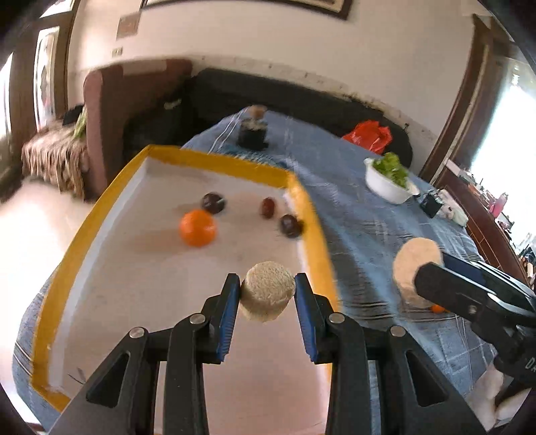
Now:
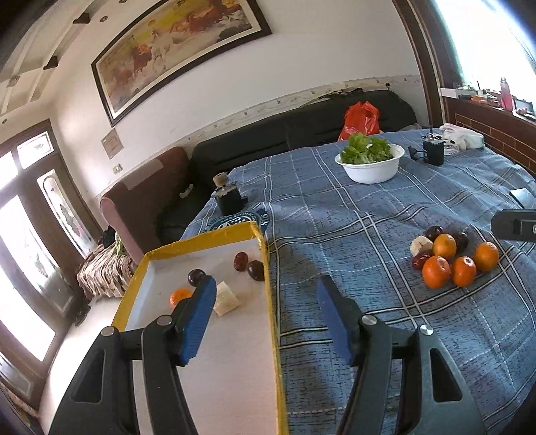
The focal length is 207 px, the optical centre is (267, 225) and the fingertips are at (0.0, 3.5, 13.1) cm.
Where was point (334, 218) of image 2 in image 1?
[353, 209]
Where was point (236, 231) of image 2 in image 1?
[264, 172]
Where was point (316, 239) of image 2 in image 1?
[340, 220]
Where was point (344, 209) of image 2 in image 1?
[360, 206]
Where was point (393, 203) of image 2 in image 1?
[398, 225]
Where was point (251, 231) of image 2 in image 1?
[284, 181]
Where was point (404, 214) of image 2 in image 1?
[405, 238]
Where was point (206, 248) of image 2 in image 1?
[220, 172]
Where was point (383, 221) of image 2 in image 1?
[393, 235]
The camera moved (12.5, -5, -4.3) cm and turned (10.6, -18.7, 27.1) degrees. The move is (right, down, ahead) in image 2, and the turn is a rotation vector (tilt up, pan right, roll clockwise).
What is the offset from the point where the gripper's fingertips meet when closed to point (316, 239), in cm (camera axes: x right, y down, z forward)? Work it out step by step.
Same point in image 1: (340, 220)
Lens distortion: small
With the camera's turn undone = (340, 220) rotated by (-10.6, 18.7, -27.1) degrees = (423, 203)
Disparity in x = 423 - 316 = 107 px
Pixels from centre = 423 - 267 = 156 px
Depth = (focal length * move right - pixels from centre * move ahead) / disparity = (207 * 12.5 - 156 * (-4.3)) / 107 = (2587.5 - (-670.8)) / 107 = 3258.3 / 107 = 30.5 cm
Right of the camera ~ 7.4 cm
Down from the camera ~ 2.1 cm
Offset = (right, down, depth) - fingertips = (7.4, 2.1, 30.5) - (0.0, 3.5, 13.1) = (7.4, -1.4, 17.4) cm
Between the fingers? no
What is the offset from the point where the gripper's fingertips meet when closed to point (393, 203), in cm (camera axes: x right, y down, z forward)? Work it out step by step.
Same point in image 1: (398, 225)
Lens distortion: too large to triangulate
Estimated depth ~ 29.0 cm
Right of the camera ~ 20.5 cm
Down from the camera ~ -3.6 cm
Offset = (right, down, depth) - fingertips = (20.5, -3.6, 29.0) - (0.0, 3.5, 13.1) = (20.5, -7.1, 15.9) cm
Between the fingers? no
